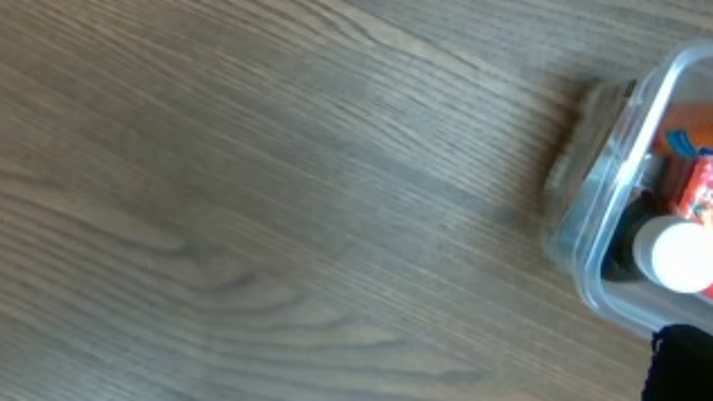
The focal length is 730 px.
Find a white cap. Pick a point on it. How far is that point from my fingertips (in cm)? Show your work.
Where the fingertips would meet: at (290, 351), depth ≈ 9.5 cm
White cap: at (680, 255), depth ≈ 30.5 cm
Ahead = object depth - fingertip depth = 30.5 - 9.5 = 21.0 cm
Right of the fingertips ≈ 16.2 cm
Down from the fingertips ≈ 3.5 cm
Total distance = sqrt(ahead^2 + right^2 + down^2) = sqrt(21.0^2 + 16.2^2 + 3.5^2) = 26.8 cm
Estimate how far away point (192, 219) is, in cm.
41.8
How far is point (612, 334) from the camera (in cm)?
41.9
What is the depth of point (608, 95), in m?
0.423
